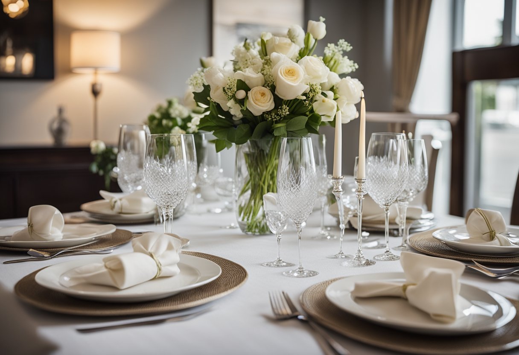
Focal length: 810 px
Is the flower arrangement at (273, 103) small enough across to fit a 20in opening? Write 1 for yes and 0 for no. 1
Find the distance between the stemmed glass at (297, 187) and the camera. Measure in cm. 140.3cm or so.
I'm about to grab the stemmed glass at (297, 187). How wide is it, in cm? Probably around 6.5cm.
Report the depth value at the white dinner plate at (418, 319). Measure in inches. Approximately 44.0in.
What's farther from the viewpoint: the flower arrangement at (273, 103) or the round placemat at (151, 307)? I'd go with the flower arrangement.
